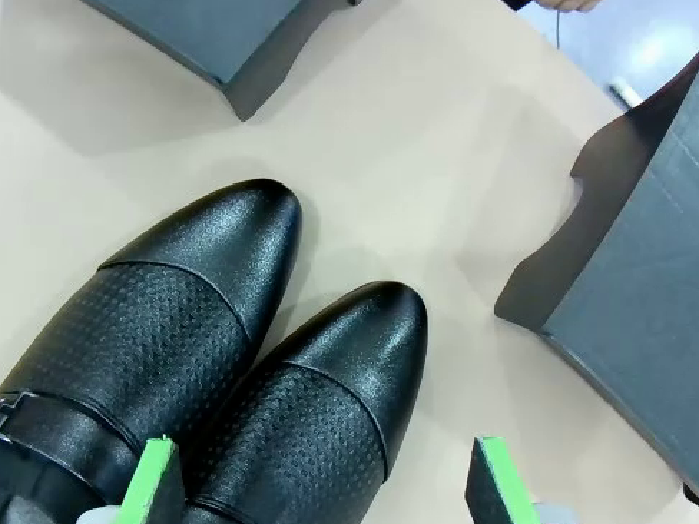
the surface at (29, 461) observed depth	14.4 cm.
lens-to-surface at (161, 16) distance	21.4 cm.
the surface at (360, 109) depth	29.8 cm.
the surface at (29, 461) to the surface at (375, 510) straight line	17.5 cm.
